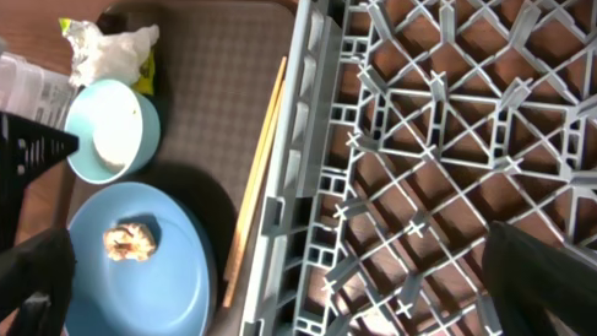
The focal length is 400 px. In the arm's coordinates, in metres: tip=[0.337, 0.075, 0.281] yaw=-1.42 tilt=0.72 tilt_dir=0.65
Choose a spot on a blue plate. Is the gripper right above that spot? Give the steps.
Blue plate: at (147, 298)
Spot straight below the gripper: (408, 208)
Offset right in the image: about -0.288 m
Offset up in the image: about -0.106 m
Image right, in the arm's axes = (cos(yaw), sin(yaw)) = (cos(-1.42), sin(-1.42)) = (0.150, -0.989)
Image up, in the arm's axes = (-sin(yaw), cos(yaw)) = (0.989, 0.150)
Move = offset right * image right + offset up * image up = -0.288 * (0.150, -0.989) + (-0.106) * (0.989, 0.150) = (-0.148, 0.269) m
New position = tip + move = (0.337, 0.075) + (-0.148, 0.269) = (0.189, 0.344) m
Length of the move = sqrt((-0.148)^2 + 0.269^2) = 0.307 m
Lined up (within 0.02 m)? 0.307 >= 0.02, so no
